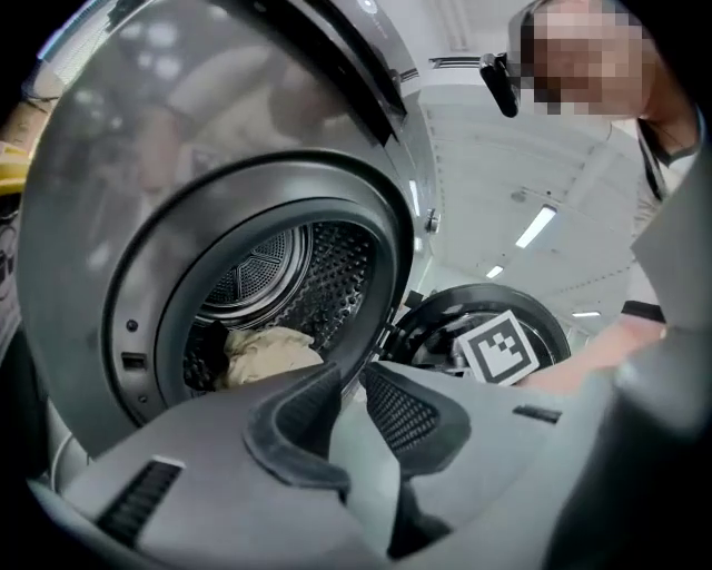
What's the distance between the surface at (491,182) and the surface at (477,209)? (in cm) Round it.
78
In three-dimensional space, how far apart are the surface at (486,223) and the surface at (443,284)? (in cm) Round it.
298
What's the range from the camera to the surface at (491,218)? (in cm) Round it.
246
